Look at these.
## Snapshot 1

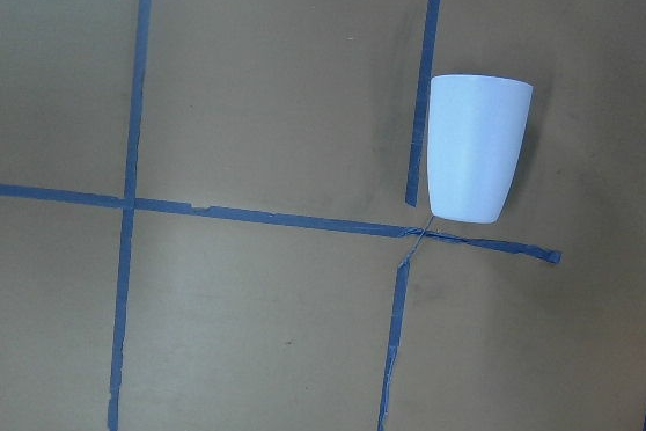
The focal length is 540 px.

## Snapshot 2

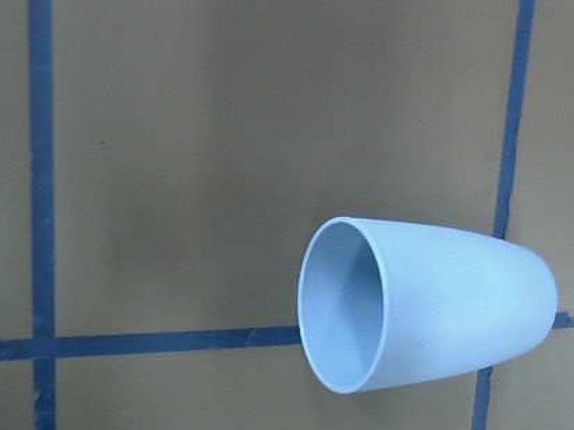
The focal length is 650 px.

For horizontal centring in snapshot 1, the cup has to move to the left.
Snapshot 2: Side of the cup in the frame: right.
